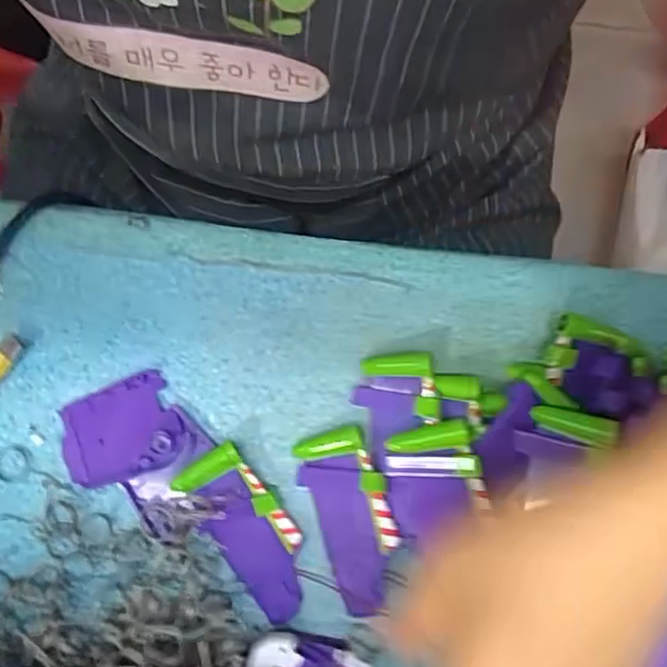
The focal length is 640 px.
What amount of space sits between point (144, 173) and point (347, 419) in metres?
0.261

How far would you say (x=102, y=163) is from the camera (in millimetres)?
488

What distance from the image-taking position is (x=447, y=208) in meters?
0.484

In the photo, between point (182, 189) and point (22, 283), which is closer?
point (22, 283)

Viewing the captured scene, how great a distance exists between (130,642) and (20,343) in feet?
0.527

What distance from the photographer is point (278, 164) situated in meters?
0.385

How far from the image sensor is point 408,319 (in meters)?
0.346

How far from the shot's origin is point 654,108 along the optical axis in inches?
43.65

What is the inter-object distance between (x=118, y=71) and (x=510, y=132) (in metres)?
0.293

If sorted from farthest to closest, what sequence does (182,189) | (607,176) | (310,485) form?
(607,176) → (182,189) → (310,485)

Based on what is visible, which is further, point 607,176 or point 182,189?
point 607,176

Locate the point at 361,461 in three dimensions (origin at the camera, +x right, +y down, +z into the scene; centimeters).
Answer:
(1.4, 6.4, 32.1)

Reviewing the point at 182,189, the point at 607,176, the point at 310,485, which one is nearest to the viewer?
the point at 310,485

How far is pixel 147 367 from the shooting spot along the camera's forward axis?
0.344m

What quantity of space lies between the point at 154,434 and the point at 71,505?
0.191ft

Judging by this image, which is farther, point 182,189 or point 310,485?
point 182,189

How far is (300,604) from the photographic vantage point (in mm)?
322

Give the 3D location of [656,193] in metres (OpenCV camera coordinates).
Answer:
(0.488, -0.211, 0.970)

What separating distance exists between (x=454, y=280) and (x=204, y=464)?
6.42 inches

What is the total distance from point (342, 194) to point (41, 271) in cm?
19.8

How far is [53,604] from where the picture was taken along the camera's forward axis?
31.2 cm

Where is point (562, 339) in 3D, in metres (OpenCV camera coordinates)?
(0.115, 0.003, 0.320)

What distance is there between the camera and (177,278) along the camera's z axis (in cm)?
35.1
